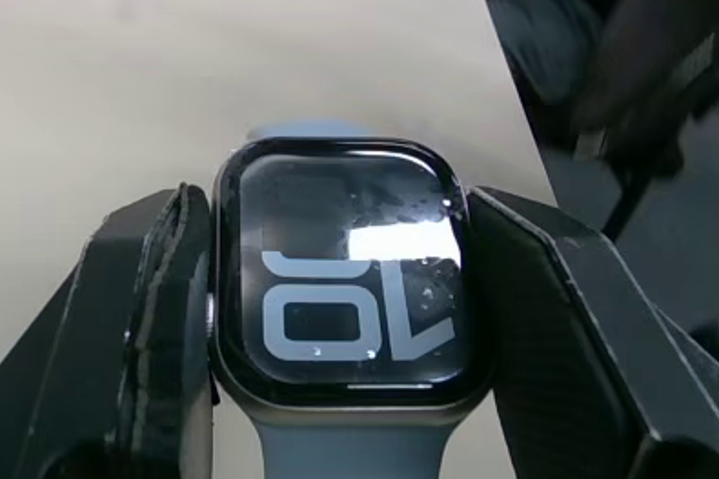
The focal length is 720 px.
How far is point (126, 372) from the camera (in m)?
0.061
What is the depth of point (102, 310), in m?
0.068
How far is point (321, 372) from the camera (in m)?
0.080
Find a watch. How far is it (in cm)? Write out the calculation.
Position in the image: (348, 341)
Opposite edges: (215, 367), (490, 367)
Apparent size = 490 - 215 = 275 px
True size ≈ 3.2 cm
Depth = focal length * true size / apparent size = 720 * 3.2 / 275 = 8.4 cm
